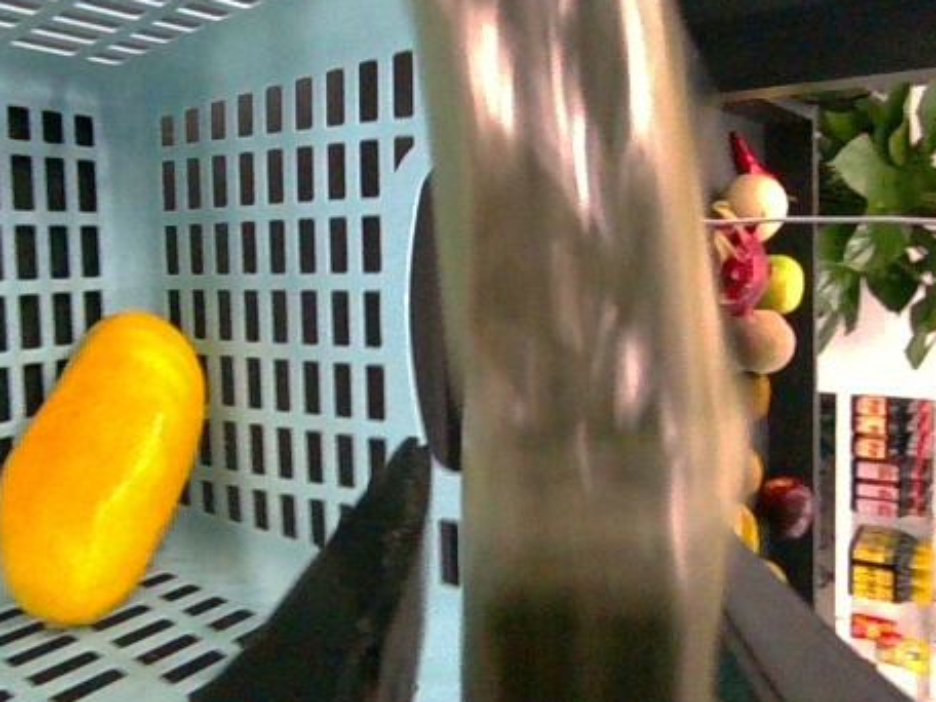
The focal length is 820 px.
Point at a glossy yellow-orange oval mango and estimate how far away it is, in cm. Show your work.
Location: (99, 464)
Opposite edges: (27, 612), (171, 326)
Size in pixels = √((171 − 27)² + (612 − 326)²) = 320 px
Actual size ≈ 11.3 cm
Depth = focal length × actual size ÷ size in pixels = 820 × 11.3 ÷ 320 = 29.0 cm
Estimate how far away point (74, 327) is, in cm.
33.9
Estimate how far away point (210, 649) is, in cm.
29.0
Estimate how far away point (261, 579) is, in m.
0.332
